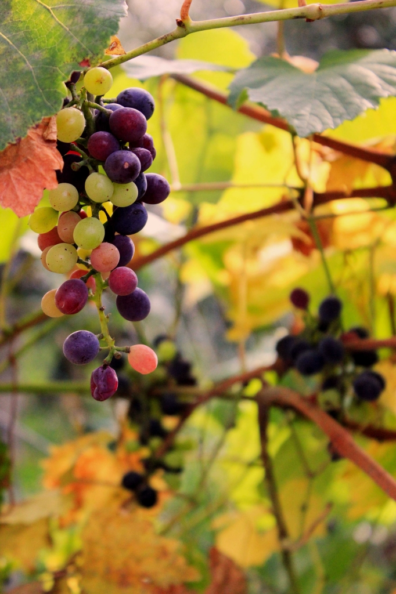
- max dimension of the grape cluster at (83, 233): 12.6 centimeters
- true width of the pink grape at (71, 296): 1.4 centimeters
- viewer distance to the purple grape at (137, 100): 32.2 centimeters
